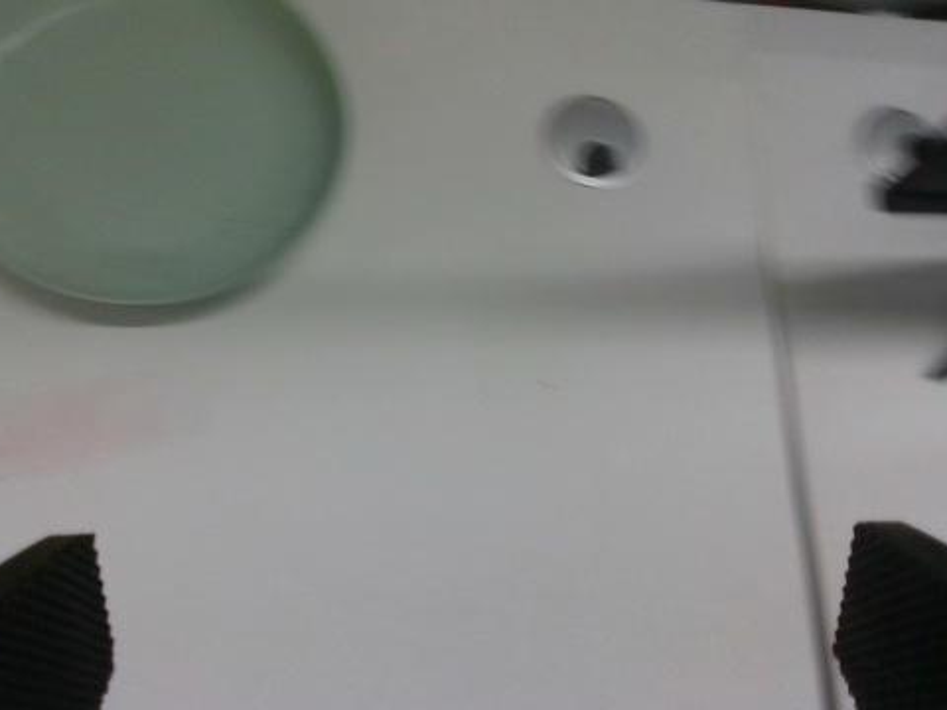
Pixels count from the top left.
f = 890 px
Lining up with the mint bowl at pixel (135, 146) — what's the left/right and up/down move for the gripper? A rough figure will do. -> left by 15 cm; up by 2 cm
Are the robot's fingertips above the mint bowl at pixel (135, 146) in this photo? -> no
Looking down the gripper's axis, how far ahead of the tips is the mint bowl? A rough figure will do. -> 33 cm
